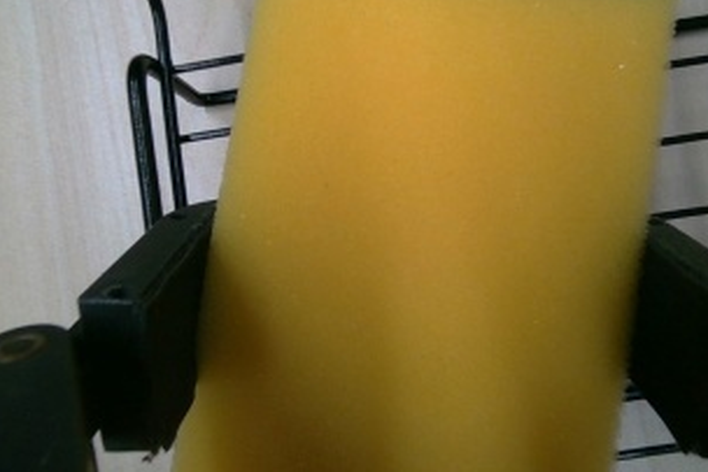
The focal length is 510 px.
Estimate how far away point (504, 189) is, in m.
0.07
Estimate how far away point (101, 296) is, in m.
0.06
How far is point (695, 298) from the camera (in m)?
0.07
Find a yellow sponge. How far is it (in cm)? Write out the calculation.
Location: (429, 219)
Endpoints: (218, 200), (636, 261)
Apparent size = sqrt((636 - 218)**2 + (261 - 200)**2) = 422 px
Real size ~ 6.6 cm
Distance from the camera = focal length * real size / apparent size = 510 * 6.6 / 422 = 8.0 cm
